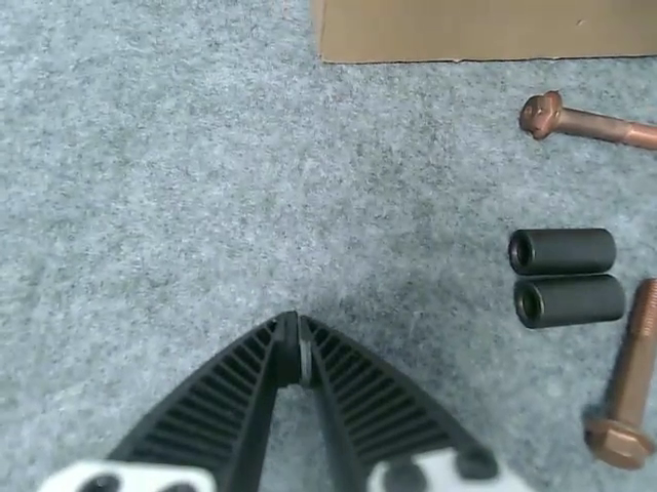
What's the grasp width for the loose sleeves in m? ~0.017 m
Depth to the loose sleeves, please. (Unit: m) ~0.173 m
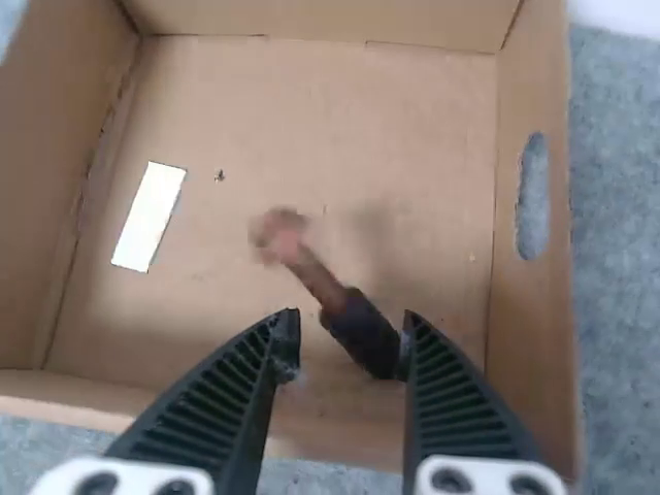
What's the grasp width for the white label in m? ~0.019 m
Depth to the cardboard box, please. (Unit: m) ~0.150 m
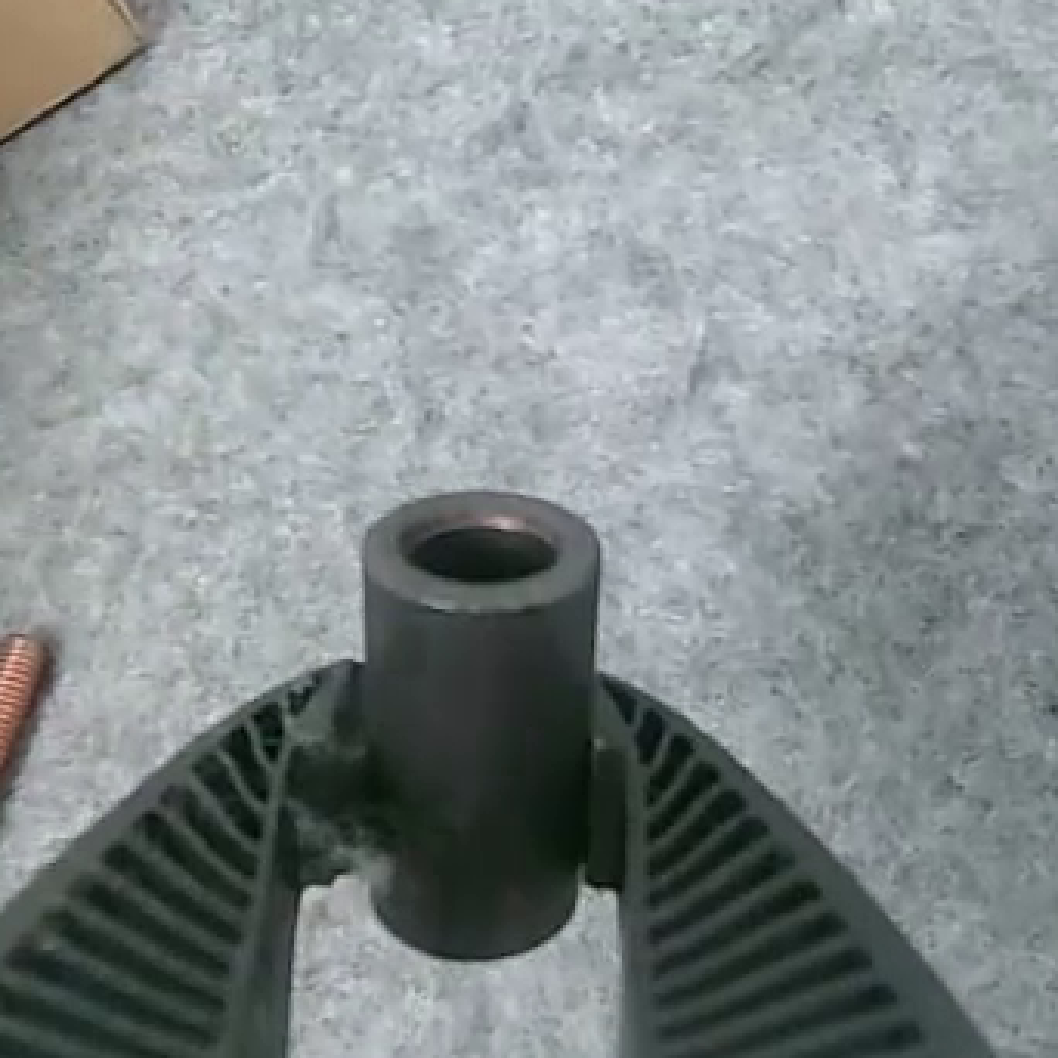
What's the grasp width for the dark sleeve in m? ~0.019 m
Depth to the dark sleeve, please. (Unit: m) ~0.109 m
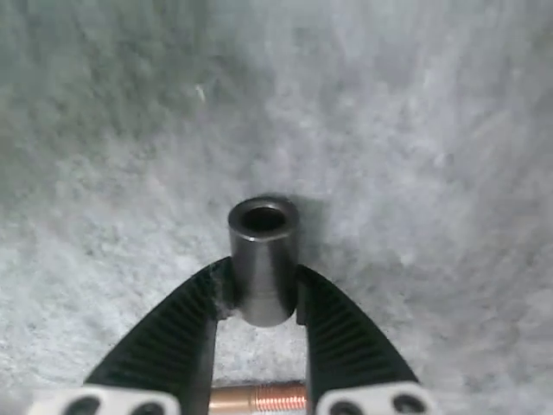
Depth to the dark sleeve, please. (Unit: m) ~0.096 m
